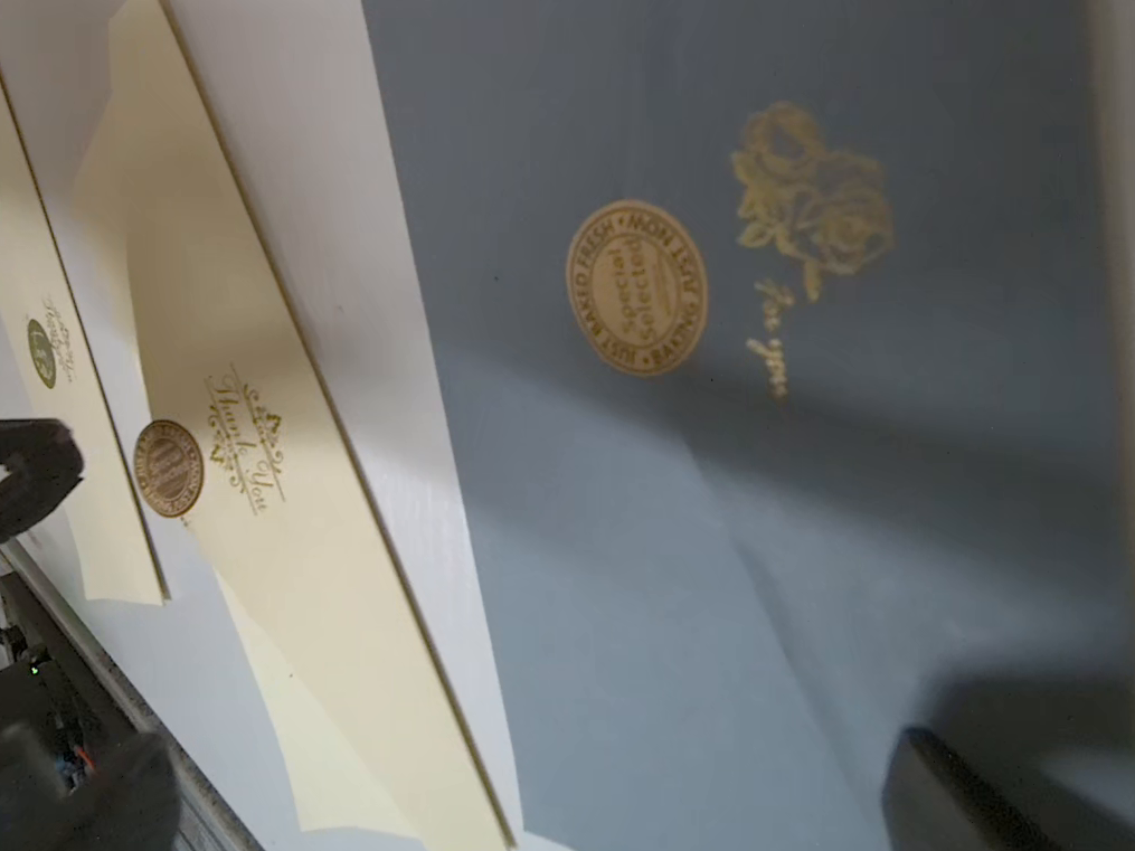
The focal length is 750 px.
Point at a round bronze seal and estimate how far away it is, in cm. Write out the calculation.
Pixel: (171, 466)
Edges: (169, 419), (169, 516)
Apparent size = 516 − 419 = 97 px
Physical size ≈ 3.6 cm
Depth = focal length × physical size ÷ apparent size = 750 × 3.6 ÷ 97 = 27.8 cm
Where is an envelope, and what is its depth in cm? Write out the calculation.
Pixel: (380, 755)
Edges: (106, 109), (408, 833)
Apparent size = √((408 − 106)² + (833 − 109)²) = 784 px
Physical size ≈ 22.0 cm
Depth = focal length × physical size ÷ apparent size = 750 × 22.0 ÷ 784 = 21.0 cm
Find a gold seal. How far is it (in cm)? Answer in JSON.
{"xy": [633, 271], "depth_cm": 11.7}
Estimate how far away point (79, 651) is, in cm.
41.7
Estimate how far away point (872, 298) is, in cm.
9.4
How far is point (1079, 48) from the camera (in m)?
0.08
